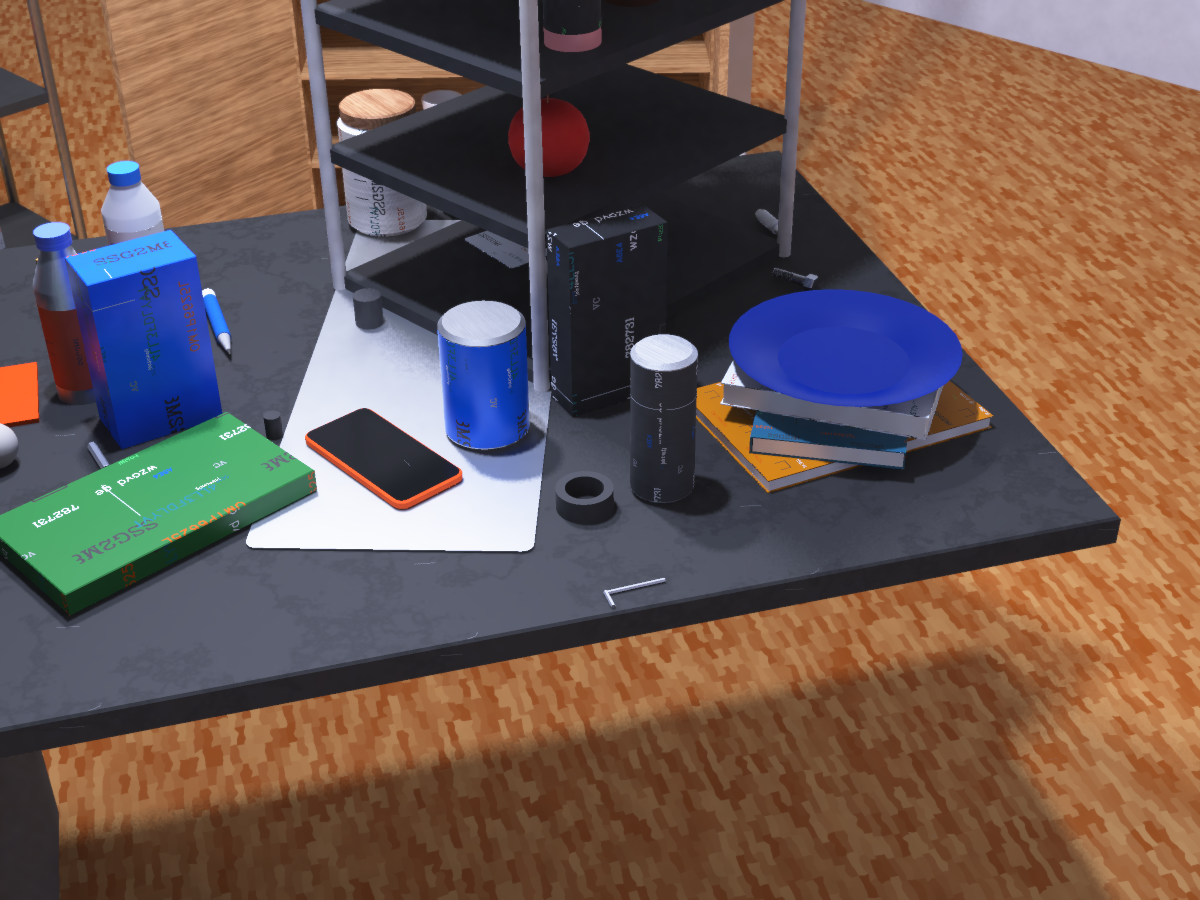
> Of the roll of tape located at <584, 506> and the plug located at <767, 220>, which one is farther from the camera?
the plug
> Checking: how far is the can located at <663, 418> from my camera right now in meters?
1.27 m
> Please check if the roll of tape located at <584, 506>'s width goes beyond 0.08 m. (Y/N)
N
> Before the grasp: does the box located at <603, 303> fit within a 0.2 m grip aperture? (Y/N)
Y
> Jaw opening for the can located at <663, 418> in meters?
0.05 m
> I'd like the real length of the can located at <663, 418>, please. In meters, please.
0.14 m
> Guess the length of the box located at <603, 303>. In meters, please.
0.17 m
